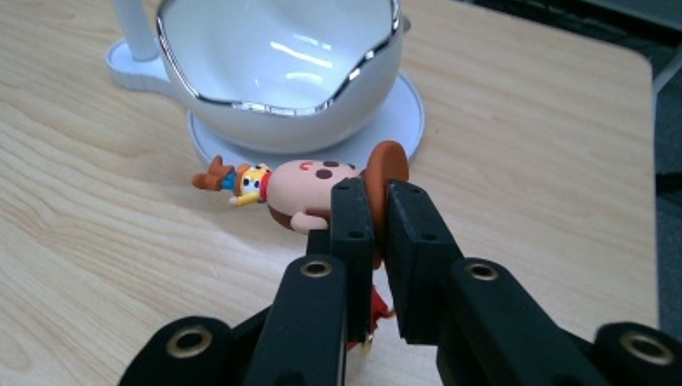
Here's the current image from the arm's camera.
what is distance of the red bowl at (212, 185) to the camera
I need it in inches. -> not in the image
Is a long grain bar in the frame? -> no
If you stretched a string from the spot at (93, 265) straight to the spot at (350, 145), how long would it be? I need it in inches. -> 7 in
